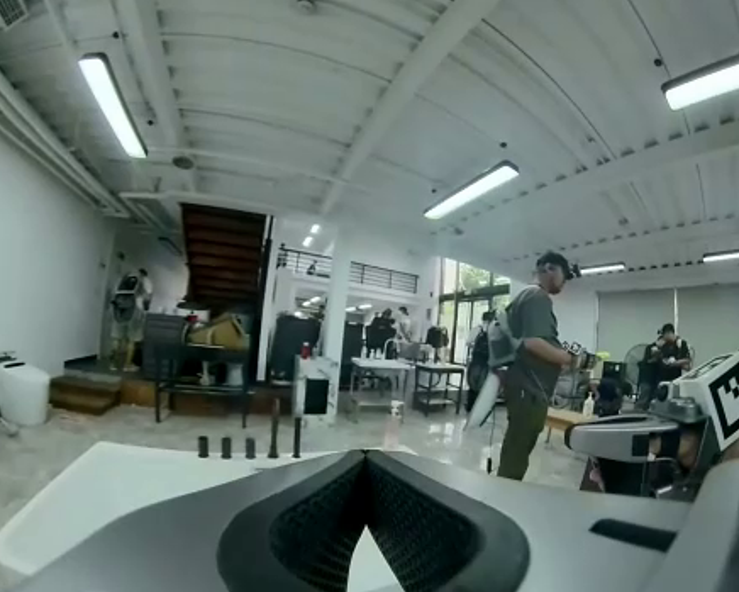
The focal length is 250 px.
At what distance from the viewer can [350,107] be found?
1.939 m

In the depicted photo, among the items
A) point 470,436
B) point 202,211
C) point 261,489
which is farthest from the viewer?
point 202,211

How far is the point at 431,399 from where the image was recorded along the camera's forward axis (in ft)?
12.947

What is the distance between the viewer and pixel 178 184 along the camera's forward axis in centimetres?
286.1

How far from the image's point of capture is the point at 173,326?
2753mm

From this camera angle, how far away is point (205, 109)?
1824 millimetres

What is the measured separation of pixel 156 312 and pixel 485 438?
14.600ft

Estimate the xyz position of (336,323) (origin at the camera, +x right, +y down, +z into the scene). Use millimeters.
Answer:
(-455, 371, 3486)

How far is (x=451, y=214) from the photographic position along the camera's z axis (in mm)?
3613

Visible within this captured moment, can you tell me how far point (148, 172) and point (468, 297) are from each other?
18.153 feet

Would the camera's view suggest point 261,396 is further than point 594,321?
No

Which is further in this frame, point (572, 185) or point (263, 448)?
point (572, 185)

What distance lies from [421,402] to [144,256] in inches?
217.87

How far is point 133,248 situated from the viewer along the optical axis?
11.907 feet

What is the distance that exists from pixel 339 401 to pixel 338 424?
643 mm

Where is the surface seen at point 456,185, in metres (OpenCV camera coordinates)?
(1.033, -1.324, 2.894)

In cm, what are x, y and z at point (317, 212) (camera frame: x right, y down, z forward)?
(-73.9, -121.0, 361.8)

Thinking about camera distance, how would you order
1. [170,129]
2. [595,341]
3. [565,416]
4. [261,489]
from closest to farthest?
[261,489] → [170,129] → [565,416] → [595,341]

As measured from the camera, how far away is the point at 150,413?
7.206 ft

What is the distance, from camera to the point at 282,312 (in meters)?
3.792

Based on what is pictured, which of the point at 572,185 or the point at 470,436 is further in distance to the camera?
the point at 470,436

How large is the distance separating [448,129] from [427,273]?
2992 mm

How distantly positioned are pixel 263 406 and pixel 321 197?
2.966 meters
